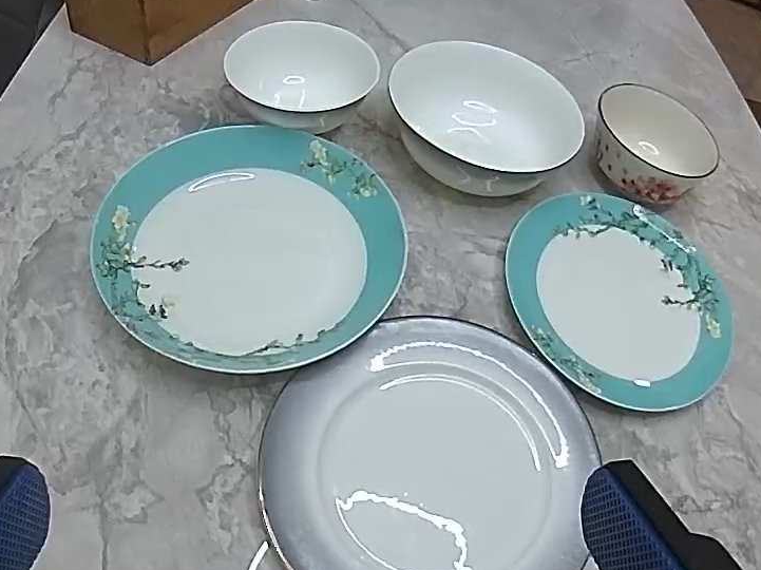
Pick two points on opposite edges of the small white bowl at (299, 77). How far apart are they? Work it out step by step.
Real span ≈ 13.8 cm
Edge pixels: (224, 62), (373, 86)
Apparent span = sqrt((373 - 224)^2 + (86 - 62)^2) = 151 px
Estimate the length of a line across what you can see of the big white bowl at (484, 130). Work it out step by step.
Real span ≈ 18.2 cm
Edge pixels: (388, 85), (577, 154)
Apparent span = sqrt((577 - 388)^2 + (154 - 85)^2) = 201 px
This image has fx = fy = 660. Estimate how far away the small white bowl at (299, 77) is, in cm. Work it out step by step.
Distance from the camera = focal length * real span / apparent span = 660 * 13.8 / 151 = 60.3 cm
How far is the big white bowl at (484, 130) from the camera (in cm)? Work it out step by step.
Distance from the camera = focal length * real span / apparent span = 660 * 18.2 / 201 = 59.8 cm
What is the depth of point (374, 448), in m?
0.412
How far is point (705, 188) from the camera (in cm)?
58.2
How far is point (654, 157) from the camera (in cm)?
59.6
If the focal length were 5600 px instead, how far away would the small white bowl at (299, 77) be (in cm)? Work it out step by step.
Distance from the camera = focal length * real span / apparent span = 5600 * 13.8 / 151 = 511.8 cm
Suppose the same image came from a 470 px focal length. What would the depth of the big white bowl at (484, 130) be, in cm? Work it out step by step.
Distance from the camera = focal length * real span / apparent span = 470 * 18.2 / 201 = 42.6 cm
